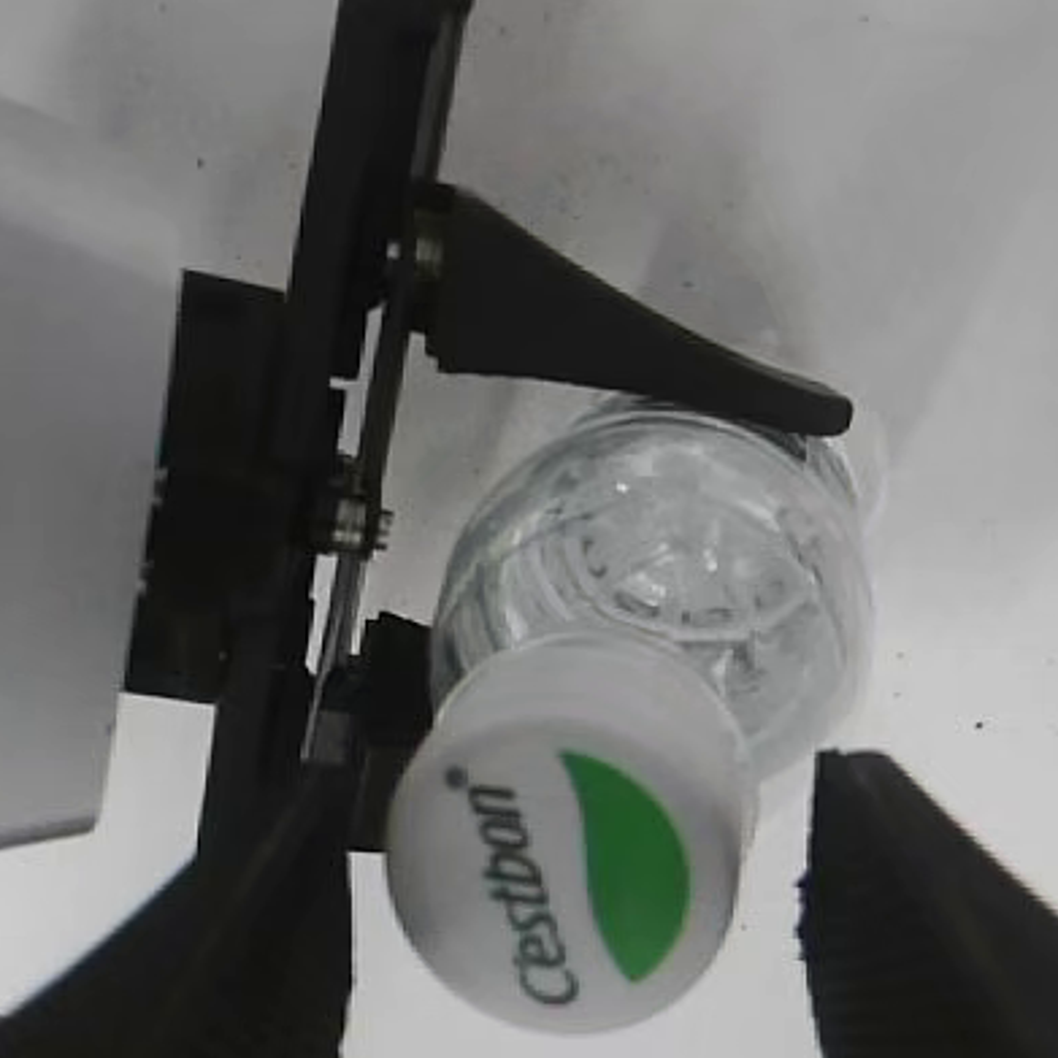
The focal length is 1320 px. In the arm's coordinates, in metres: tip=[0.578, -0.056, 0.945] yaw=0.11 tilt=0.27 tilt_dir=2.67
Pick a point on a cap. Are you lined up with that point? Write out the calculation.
Cap: at (566, 875)
Spot straight below the gripper: (581, 857)
Error right in the image ≈ 0.002 m
Error up in the image ≈ 0.006 m
Image right, in the arm's axes = (cos(yaw), sin(yaw)) = (cos(0.11), sin(0.11)) = (0.994, 0.110)
Image up, in the arm's axes = (-sin(yaw), cos(yaw)) = (-0.110, 0.994)
Move = error right · image right + error up · image up = 0.002 · (0.994, 0.110) + 0.006 · (-0.110, 0.994) = (0.001, 0.006) m
Goal = tip + move = (0.578, -0.056) + (0.001, 0.006) = (0.579, -0.050) m
Distance to move = √(0.001² + 0.006²) = 0.006 m
Lined up (within 0.02 m)? 0.006 < 0.02, so yes
